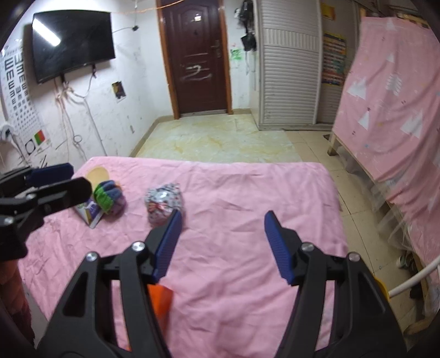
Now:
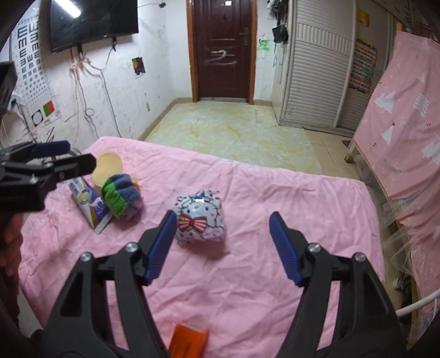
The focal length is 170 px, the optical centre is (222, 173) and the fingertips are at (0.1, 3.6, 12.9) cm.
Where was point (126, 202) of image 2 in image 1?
[112, 199]
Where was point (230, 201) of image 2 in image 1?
[190, 191]
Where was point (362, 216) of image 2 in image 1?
[312, 190]
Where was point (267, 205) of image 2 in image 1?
[220, 191]
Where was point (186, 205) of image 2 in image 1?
[155, 198]
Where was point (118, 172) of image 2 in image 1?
[106, 180]
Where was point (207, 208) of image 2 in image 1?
[171, 198]
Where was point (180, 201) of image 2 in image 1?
[151, 195]
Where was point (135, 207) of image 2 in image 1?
[120, 204]
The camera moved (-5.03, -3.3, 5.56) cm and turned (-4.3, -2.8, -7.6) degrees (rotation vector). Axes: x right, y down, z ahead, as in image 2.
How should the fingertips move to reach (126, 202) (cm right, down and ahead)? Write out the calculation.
In image 1: (112, 199)
Lens distortion: large, but it mostly cancels out here
With the camera's turn undone = (112, 199) rotated by (4.3, 2.8, 7.6) degrees = (122, 172)
Disparity in y = 172 - 202 = -30 px
Pixels from centre = 172 - 173 = -1 px
Depth = (focal length · move down - pixels from centre · move ahead) / disparity = (170 · (-3.3) - (-1) · 5.56) / (-30) = (-561 - (-5.56)) / (-30) = -555.44 / (-30) = 18.5 cm
Right of the camera ≈ -12.0 cm
Down from the camera ≈ 3.6 cm
Offset = (right, down, depth) - fingertips = (-12.0, 3.6, 18.5) - (0.1, 3.6, 12.9) = (-12.1, 0.0, 5.6) cm
Would the fingertips close on that exact spot? no
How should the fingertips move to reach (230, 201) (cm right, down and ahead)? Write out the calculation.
In image 1: (190, 191)
Lens distortion: small
With the camera's turn undone = (190, 191) rotated by (4.3, 2.8, 7.6) degrees = (197, 174)
Disparity in x = 197 - 230 = -33 px
Pixels from centre = 197 - 222 = -25 px
Depth = (focal length · move right - pixels from centre · move ahead) / disparity = (170 · (-5.03) - (-25) · 5.56) / (-33) = (-855.1 - (-139)) / (-33) = -716.1 / (-33) = 21.7 cm
Right of the camera = (x - centre x) · depth / focal length = (230 - 222) · 21.7 / 170 = 1.0 cm
Down from the camera = (y - centre y) · depth / focal length = (201 - 173) · 21.7 / 170 = 3.6 cm
Offset = (right, down, depth) - fingertips = (1.0, 3.6, 21.7) - (0.1, 3.6, 12.9) = (0.9, 0.0, 8.8) cm
Would the fingertips close on that exact spot? no
